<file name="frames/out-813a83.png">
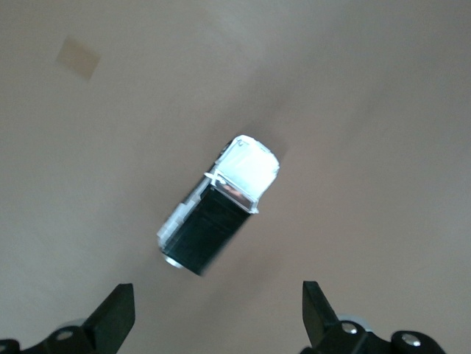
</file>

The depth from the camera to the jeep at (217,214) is 23.9 centimeters.
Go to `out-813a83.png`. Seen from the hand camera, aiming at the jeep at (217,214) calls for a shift up.
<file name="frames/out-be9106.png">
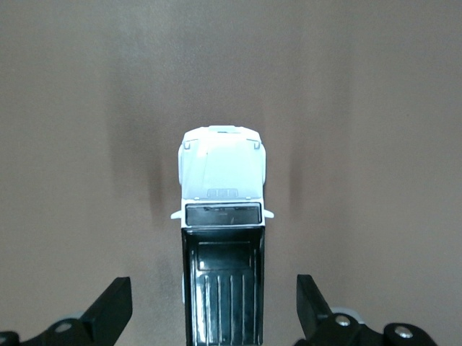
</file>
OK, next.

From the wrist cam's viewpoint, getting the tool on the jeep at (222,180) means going up.
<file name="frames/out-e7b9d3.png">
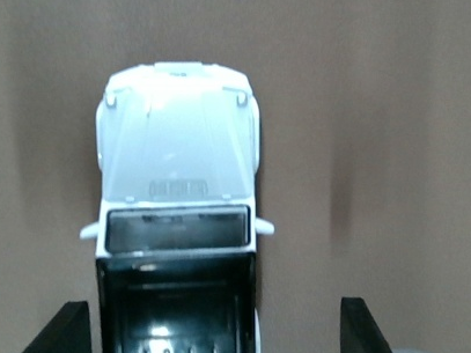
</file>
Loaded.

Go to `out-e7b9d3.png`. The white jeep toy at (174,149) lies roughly 6.7 centimeters from the fingertips.
